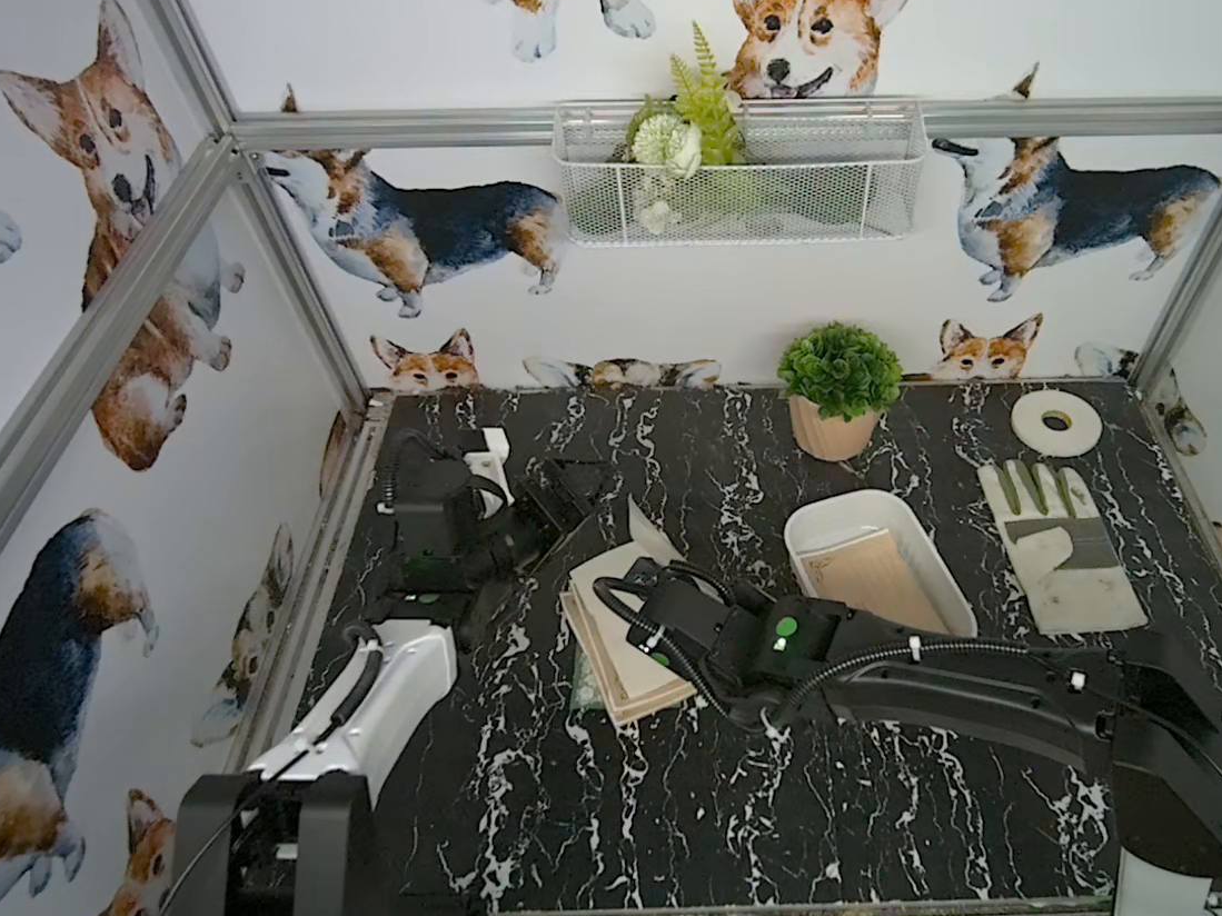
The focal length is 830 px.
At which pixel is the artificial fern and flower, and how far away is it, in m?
(698, 126), 0.829 m
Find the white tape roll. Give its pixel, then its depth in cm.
(1086, 429), 118.6 cm
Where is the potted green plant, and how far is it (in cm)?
(840, 379), 101.3 cm
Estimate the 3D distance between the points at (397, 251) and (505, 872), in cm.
76.0
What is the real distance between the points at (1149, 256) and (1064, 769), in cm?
86.1
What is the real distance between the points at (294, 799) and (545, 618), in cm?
54.0
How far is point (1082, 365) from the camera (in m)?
1.27
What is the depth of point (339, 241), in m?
1.07
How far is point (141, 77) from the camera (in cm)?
82.0
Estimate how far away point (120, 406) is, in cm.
76.6
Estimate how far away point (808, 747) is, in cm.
89.5
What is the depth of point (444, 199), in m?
1.03
